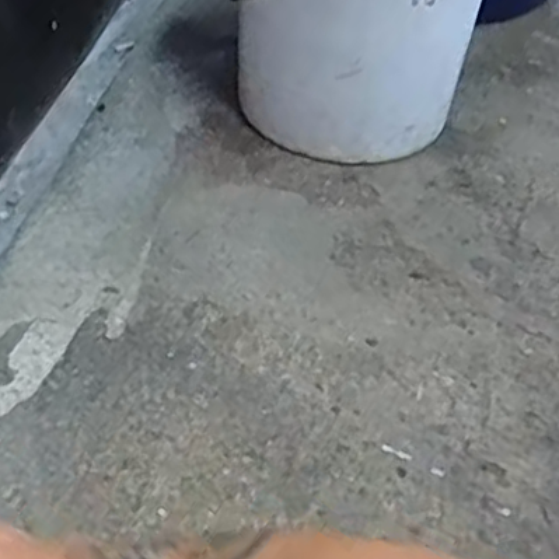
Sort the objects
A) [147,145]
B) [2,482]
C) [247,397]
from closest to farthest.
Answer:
[2,482] → [247,397] → [147,145]

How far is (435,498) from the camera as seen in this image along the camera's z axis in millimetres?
732

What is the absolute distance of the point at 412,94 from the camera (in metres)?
1.014

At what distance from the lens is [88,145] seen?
3.404ft

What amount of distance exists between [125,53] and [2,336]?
0.533 metres

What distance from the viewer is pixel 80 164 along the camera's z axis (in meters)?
1.011

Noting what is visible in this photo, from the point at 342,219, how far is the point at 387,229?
0.168ft

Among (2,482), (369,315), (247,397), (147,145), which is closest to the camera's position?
(2,482)

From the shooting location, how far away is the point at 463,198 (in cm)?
102.0

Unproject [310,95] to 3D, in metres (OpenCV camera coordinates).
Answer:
(0.036, -0.213, 1.000)

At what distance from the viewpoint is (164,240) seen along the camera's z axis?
3.030 ft

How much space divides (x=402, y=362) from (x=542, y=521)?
0.185 meters

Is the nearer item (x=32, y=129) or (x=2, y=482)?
(x=2, y=482)

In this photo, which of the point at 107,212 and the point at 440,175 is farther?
the point at 440,175

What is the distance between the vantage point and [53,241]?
0.913 m

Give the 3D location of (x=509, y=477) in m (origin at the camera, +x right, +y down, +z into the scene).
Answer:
(0.192, 0.165, 0.753)

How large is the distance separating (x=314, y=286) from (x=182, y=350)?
159 millimetres

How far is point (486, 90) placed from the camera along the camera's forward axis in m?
1.181

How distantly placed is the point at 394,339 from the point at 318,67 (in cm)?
32.4

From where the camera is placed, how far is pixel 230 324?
2.786ft

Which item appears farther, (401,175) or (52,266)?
(401,175)

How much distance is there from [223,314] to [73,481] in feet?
0.732

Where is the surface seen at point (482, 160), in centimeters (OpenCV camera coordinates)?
(25.0, -14.8, 108.0)
